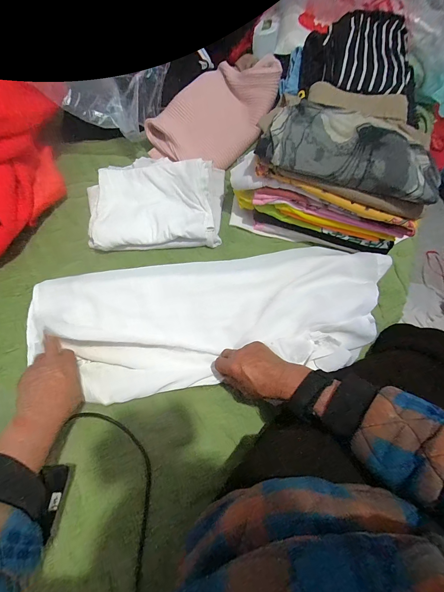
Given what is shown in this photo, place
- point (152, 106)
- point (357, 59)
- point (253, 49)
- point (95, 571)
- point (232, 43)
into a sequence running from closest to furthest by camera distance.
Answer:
point (95, 571)
point (357, 59)
point (152, 106)
point (232, 43)
point (253, 49)

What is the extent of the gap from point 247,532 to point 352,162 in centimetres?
45.1

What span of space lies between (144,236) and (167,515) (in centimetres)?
43.4

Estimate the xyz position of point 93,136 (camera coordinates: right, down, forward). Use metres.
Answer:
(-0.295, -0.368, 0.612)

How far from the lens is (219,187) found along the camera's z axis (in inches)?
21.76

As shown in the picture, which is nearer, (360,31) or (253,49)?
(360,31)

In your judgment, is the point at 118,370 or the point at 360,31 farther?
the point at 360,31

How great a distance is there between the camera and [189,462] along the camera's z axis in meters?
0.40

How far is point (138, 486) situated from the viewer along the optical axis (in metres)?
0.39

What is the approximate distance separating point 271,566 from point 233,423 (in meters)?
0.27

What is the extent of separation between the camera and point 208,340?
448mm

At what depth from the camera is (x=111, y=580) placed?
1.146ft

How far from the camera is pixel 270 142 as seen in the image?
39.5 cm

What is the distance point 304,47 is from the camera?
54.6cm

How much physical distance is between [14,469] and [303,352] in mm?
387

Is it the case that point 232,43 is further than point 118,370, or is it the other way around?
point 232,43

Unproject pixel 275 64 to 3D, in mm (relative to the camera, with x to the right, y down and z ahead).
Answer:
(111, -483, 555)

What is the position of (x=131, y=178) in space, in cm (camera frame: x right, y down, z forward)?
(-18.0, -23.3, 53.0)

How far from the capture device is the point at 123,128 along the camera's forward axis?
53.6 centimetres

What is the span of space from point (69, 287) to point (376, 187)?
512mm

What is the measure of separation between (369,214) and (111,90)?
1.765 ft

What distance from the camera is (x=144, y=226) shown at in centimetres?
50.6

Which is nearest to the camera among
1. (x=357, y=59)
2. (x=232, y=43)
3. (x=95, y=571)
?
(x=95, y=571)
